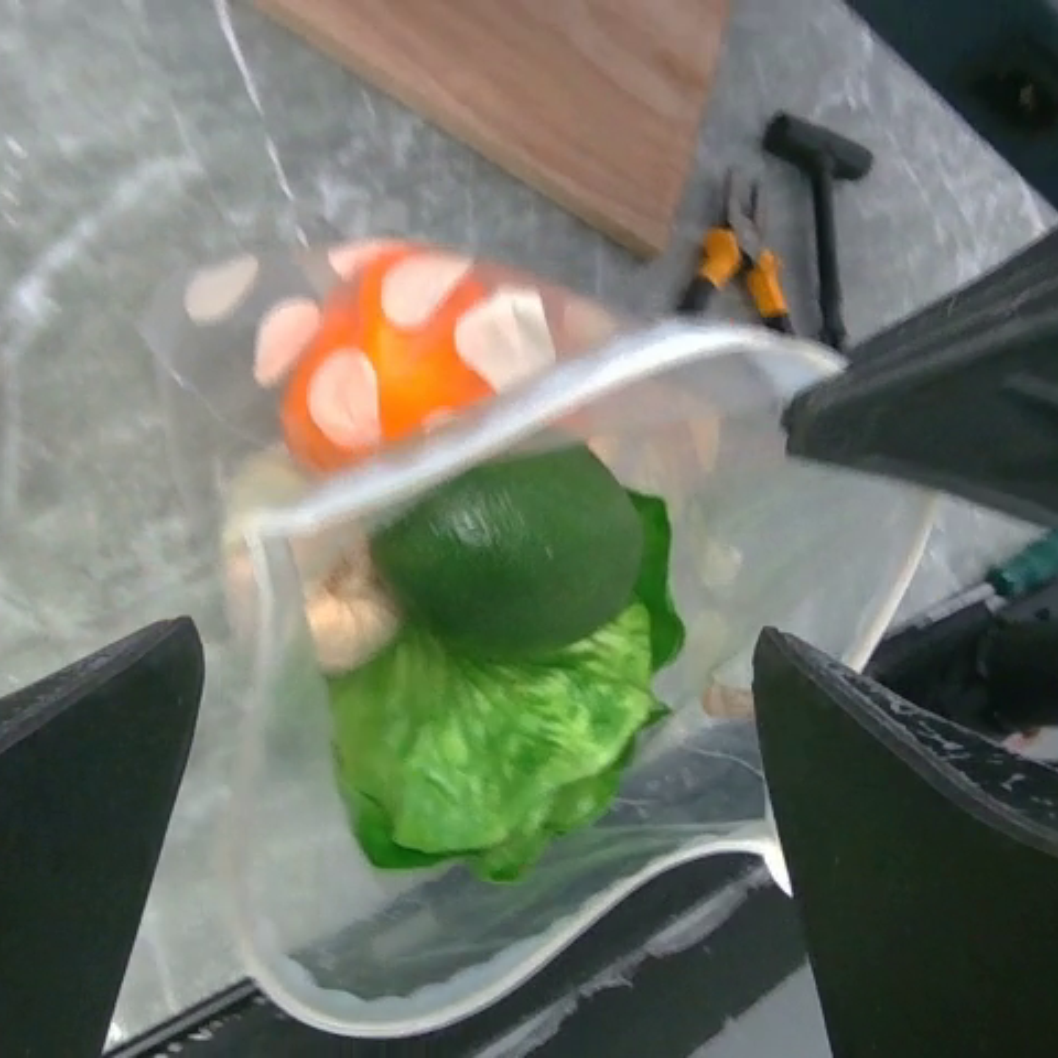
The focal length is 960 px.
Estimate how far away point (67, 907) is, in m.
0.105
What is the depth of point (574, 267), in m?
0.478
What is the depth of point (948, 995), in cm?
8.2
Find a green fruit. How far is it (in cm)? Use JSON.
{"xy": [508, 556], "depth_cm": 24.4}
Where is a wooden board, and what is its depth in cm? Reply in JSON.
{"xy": [567, 82], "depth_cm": 48.2}
